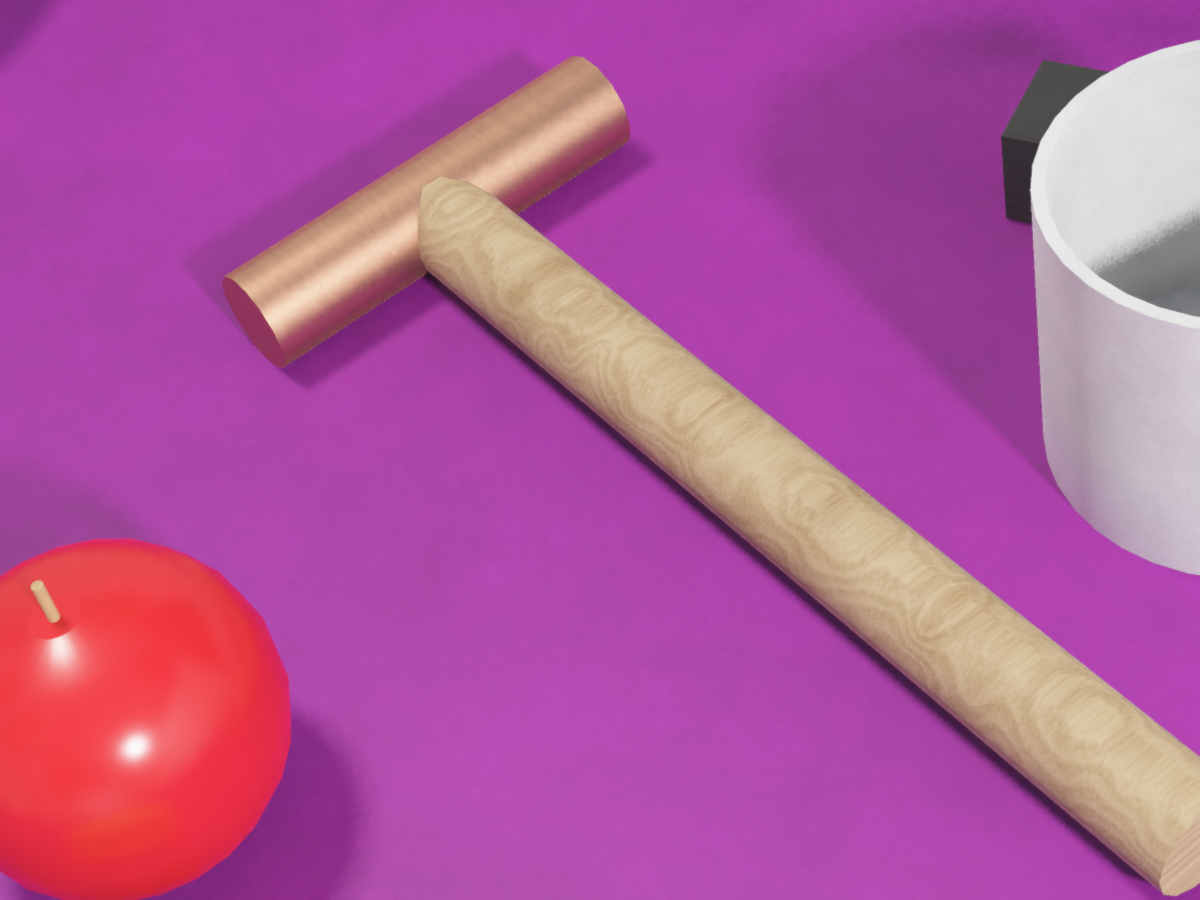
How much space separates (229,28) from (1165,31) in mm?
265

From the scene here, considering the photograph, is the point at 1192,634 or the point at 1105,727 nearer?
the point at 1105,727

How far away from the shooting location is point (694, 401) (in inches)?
22.13

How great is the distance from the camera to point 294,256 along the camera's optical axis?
2.019 ft

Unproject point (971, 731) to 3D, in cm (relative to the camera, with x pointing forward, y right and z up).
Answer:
(51.2, 7.6, -5.8)

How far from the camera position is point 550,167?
2.095ft

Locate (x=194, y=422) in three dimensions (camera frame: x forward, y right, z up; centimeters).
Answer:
(62.1, -10.1, 0.7)

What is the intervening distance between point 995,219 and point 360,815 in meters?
0.219

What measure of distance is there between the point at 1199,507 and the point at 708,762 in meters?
0.116

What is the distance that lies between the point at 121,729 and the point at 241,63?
28.4 centimetres

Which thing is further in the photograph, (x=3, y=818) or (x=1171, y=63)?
(x=1171, y=63)

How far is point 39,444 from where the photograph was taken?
624 mm

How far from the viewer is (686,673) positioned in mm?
544

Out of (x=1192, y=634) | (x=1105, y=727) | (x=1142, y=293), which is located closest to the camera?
(x=1105, y=727)

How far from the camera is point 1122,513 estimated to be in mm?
538

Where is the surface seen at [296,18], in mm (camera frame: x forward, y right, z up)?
(723, -88, 125)

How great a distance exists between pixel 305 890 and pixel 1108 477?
0.191 m

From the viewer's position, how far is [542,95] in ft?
2.101

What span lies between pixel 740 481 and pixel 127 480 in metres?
0.159

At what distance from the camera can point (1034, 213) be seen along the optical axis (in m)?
0.512

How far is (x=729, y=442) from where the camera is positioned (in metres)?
0.553

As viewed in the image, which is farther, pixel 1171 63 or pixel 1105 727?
pixel 1171 63

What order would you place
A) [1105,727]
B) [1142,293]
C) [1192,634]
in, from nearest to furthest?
[1105,727]
[1192,634]
[1142,293]
